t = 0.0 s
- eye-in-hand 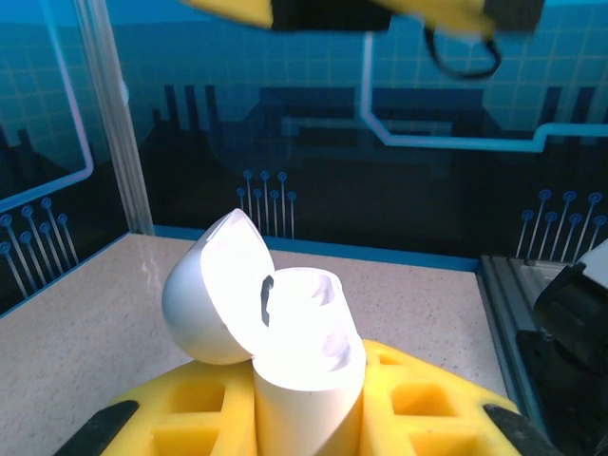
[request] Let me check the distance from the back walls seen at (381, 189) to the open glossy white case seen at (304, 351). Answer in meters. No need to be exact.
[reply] 0.64 m
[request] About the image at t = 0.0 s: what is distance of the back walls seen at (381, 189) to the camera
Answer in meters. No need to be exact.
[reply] 0.69 m
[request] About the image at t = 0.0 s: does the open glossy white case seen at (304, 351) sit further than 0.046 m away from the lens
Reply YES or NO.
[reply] YES
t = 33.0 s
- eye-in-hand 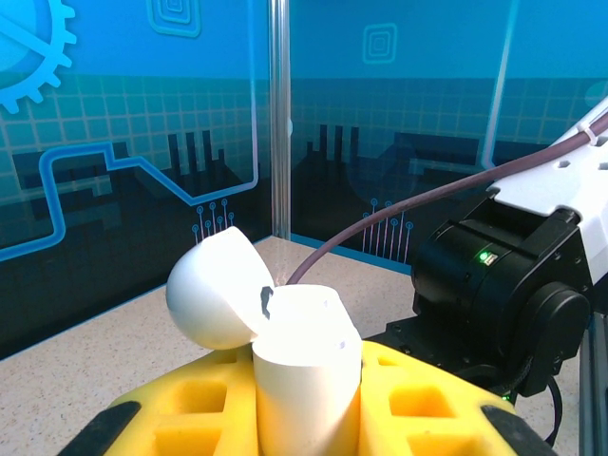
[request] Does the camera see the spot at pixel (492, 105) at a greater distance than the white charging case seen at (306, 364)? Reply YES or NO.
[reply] YES
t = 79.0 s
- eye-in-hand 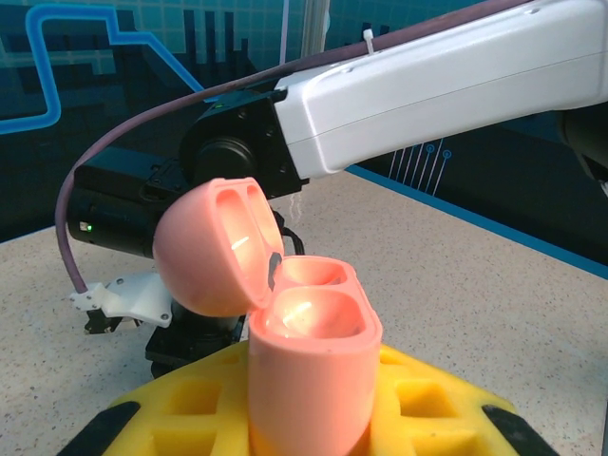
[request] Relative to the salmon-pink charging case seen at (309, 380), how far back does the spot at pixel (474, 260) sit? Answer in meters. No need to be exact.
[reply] 0.55 m
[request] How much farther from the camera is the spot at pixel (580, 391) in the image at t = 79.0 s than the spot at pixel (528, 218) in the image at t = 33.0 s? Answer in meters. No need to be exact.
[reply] 0.21 m
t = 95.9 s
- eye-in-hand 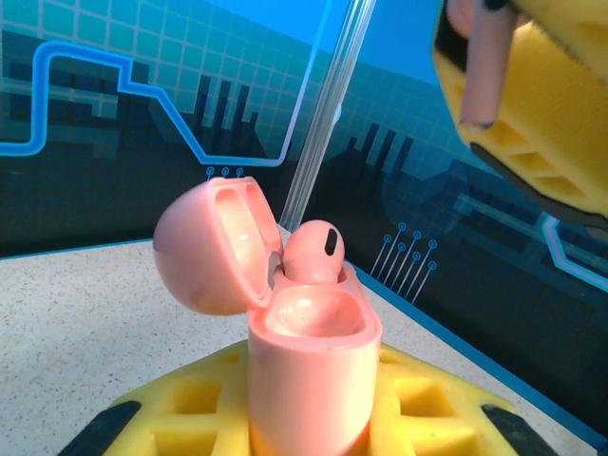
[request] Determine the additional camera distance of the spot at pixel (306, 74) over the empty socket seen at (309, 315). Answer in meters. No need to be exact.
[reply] 0.71 m
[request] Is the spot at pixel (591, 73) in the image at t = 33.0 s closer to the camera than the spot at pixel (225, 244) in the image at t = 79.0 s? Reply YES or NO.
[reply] NO
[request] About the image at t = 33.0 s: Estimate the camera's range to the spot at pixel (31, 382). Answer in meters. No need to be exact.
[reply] 0.51 m
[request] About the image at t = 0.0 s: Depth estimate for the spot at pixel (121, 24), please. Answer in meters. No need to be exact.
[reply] 0.68 m
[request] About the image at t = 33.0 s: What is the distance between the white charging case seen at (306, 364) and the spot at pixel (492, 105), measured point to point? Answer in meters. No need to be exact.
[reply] 0.76 m
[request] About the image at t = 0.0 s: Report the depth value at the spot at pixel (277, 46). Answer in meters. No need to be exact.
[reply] 0.63 m
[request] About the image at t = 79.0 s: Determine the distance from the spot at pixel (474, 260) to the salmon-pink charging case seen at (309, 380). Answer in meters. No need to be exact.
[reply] 0.62 m
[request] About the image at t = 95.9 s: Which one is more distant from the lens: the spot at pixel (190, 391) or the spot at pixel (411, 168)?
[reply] The spot at pixel (411, 168)
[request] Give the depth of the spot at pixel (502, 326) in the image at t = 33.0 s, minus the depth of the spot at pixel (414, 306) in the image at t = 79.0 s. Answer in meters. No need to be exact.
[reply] -0.32 m
